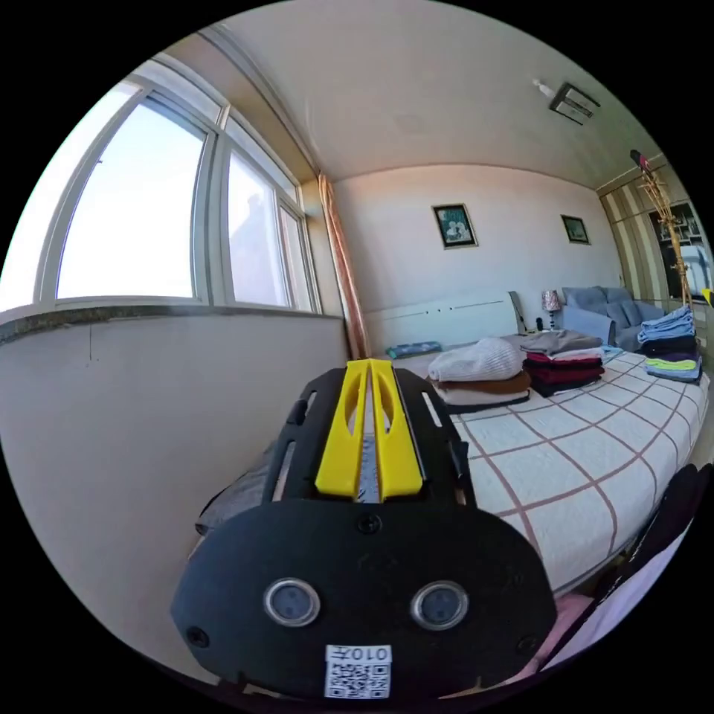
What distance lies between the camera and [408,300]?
93.82 inches

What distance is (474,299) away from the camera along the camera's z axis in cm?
223.5

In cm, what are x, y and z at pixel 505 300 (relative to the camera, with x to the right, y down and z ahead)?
(180.9, -80.3, 214.8)

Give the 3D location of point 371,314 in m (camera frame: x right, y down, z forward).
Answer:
(0.143, -0.602, 2.476)

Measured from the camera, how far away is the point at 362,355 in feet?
7.308

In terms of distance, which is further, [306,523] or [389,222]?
[389,222]

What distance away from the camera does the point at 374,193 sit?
7.111 ft

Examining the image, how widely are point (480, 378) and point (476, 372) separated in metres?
0.027

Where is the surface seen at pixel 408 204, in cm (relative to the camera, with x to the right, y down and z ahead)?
(61.9, -201.6, 214.0)

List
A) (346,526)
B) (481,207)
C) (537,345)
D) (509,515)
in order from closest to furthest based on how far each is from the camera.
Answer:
(346,526), (509,515), (537,345), (481,207)

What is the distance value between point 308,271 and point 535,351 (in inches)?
78.67

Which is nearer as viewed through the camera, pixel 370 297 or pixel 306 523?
pixel 306 523

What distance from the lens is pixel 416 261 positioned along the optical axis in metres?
2.279

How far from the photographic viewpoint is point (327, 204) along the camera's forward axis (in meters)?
1.840

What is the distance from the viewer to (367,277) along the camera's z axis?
239.8 centimetres

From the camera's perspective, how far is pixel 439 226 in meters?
2.142

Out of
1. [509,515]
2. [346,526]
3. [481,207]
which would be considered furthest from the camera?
[481,207]

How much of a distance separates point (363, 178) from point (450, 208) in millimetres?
1220

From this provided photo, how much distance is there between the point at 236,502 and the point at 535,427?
865 mm

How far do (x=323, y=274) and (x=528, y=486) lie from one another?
7.305 ft

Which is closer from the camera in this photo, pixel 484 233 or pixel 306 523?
pixel 306 523

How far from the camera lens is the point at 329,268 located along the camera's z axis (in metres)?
2.017

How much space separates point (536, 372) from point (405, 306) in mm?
1820
